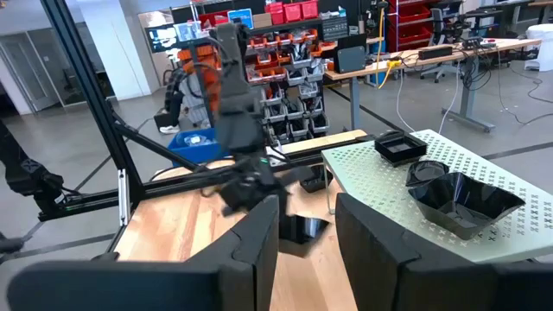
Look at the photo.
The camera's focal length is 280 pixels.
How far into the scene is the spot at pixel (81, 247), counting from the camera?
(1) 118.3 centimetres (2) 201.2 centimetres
2
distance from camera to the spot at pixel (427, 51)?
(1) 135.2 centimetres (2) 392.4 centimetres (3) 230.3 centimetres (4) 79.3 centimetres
3
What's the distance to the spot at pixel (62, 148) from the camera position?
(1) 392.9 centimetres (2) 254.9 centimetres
1
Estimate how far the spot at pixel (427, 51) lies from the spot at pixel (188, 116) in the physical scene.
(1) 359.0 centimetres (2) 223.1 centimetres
2
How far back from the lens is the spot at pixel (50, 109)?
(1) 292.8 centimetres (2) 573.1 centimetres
2
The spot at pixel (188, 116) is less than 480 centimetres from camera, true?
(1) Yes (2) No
1
